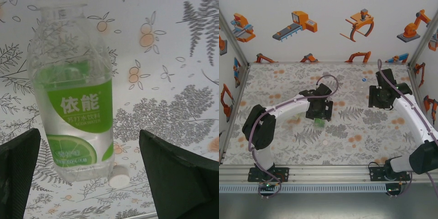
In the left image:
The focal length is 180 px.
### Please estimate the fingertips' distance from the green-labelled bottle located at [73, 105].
approximately 1.4 inches

